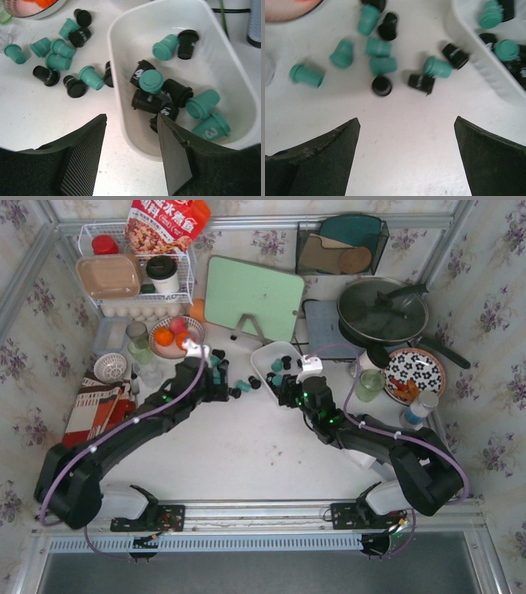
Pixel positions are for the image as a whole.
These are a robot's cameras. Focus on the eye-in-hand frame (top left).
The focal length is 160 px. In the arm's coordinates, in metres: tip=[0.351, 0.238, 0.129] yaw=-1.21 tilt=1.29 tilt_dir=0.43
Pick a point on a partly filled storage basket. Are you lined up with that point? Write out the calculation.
Partly filled storage basket: pixel (212, 53)
Going straight down, the gripper lands at: (146, 138)
Error right in the picture ≈ 0.115 m
Error up in the picture ≈ 0.122 m
Picture right, in the arm's axes = (cos(yaw), sin(yaw)) = (cos(-1.21), sin(-1.21)) = (0.353, -0.936)
Picture up, in the arm's axes = (-sin(yaw), cos(yaw)) = (0.936, 0.353)
Move = error right * picture right + error up * picture up = 0.115 * (0.353, -0.936) + 0.122 * (0.936, 0.353) = (0.155, -0.065) m
Goal = tip + move = (0.351, 0.238) + (0.155, -0.065) = (0.506, 0.173) m
Distance to move = sqrt(0.155^2 + (-0.065)^2) = 0.168 m
Lined up (within 0.02 m)? 0.168 >= 0.02, so no
